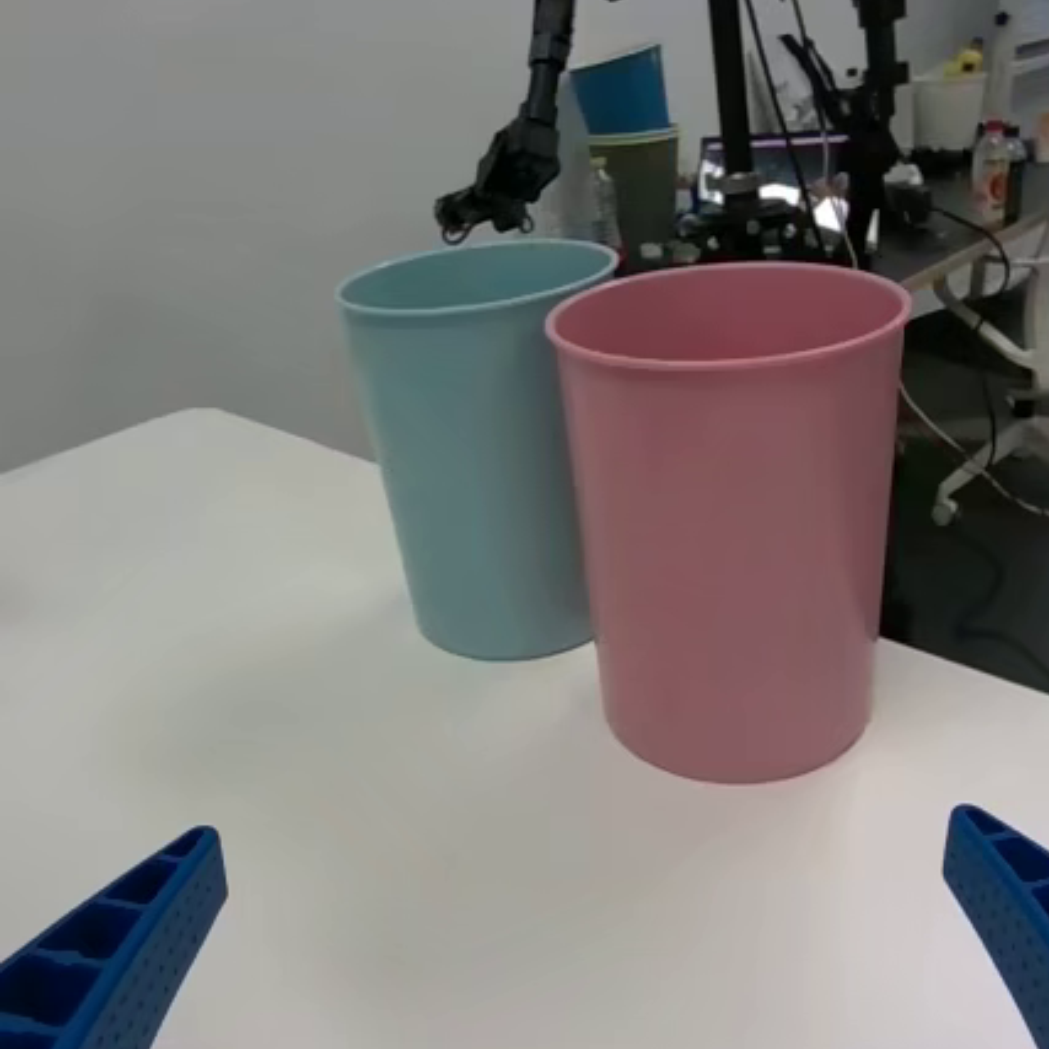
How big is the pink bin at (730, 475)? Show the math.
Actual size ≈ 26.5 cm
Edges: (728, 266), (728, 779)
Size in the image = 779 − 266 = 513 px
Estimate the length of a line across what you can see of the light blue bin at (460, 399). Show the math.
Actual size ≈ 26.4 cm
Edges: (477, 246), (477, 657)
Size in the image = 657 − 246 = 411 px
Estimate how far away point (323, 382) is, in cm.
183.6
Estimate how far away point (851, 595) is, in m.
0.447
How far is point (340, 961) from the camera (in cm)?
41.5
